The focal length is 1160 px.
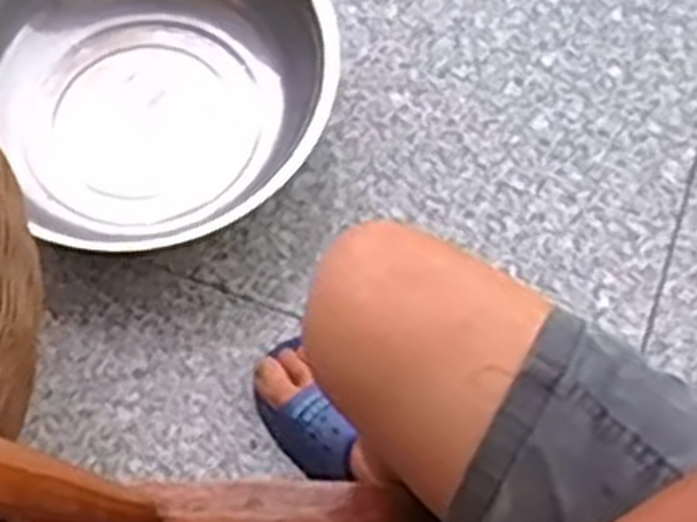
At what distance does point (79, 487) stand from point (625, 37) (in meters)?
0.81

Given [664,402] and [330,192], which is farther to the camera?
[330,192]

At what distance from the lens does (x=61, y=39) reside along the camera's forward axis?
1.10 m

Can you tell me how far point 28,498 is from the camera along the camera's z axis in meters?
0.55

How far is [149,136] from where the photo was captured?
112.2 centimetres

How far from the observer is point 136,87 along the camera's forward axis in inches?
45.07

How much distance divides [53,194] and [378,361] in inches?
25.19

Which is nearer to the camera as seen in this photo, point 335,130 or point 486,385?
point 486,385

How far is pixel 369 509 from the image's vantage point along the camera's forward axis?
0.64 m

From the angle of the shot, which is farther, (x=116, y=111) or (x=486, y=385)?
(x=116, y=111)

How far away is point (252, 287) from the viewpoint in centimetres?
105.1

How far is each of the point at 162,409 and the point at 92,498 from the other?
1.360ft

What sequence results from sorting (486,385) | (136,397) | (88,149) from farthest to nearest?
(88,149) > (136,397) > (486,385)

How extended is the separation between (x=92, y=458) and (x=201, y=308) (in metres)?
0.17

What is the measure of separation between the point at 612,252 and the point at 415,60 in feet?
0.89

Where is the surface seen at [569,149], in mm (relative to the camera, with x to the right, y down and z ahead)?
(206, -106, 1124)

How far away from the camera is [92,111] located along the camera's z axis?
1125 millimetres

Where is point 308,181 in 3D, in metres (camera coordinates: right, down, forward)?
(-0.039, -0.076, 1.107)

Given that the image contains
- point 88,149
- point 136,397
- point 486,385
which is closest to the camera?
point 486,385

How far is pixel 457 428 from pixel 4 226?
347mm

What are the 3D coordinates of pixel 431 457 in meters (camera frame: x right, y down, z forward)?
(0.036, 0.086, 0.521)

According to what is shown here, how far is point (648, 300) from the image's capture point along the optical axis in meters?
1.06

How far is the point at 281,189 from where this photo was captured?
109.9cm
